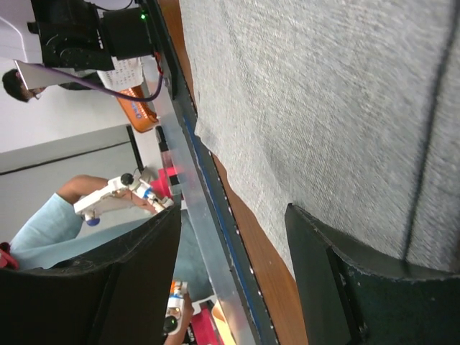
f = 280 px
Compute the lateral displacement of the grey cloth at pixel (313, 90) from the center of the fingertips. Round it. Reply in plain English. I need to move sideways to line up with the grey cloth at pixel (313, 90), and the move is 3 cm right.
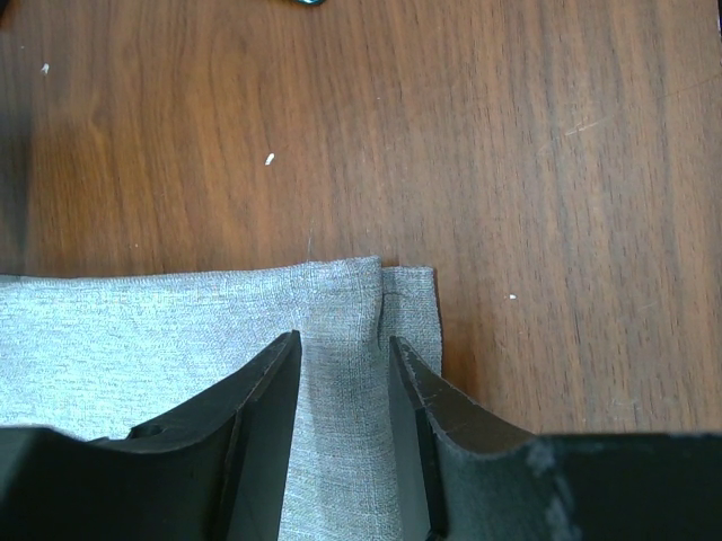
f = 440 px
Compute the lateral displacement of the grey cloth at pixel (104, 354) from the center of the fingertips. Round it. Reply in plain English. I need to move sideways to line up with the grey cloth, and the move is 10 cm left.
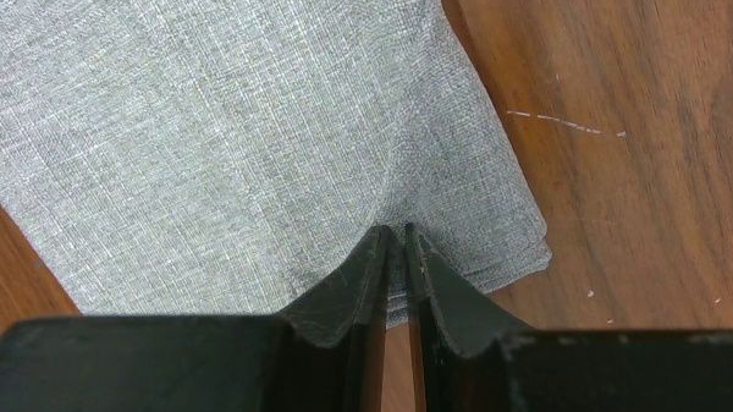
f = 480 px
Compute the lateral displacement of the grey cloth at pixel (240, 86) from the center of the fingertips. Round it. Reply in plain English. I need to move sideways to line up with the grey cloth, and the move is 5 cm left.
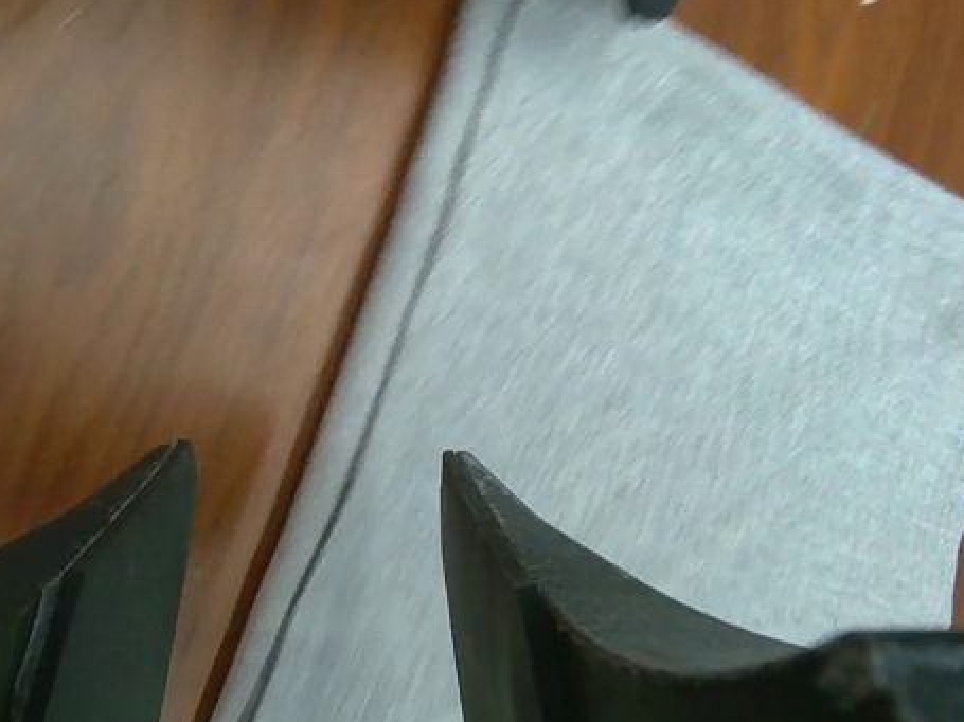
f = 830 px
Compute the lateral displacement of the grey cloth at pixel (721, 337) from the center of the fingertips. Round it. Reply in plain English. I need to move sideways to line up with the grey cloth, and the move is 12 cm right.
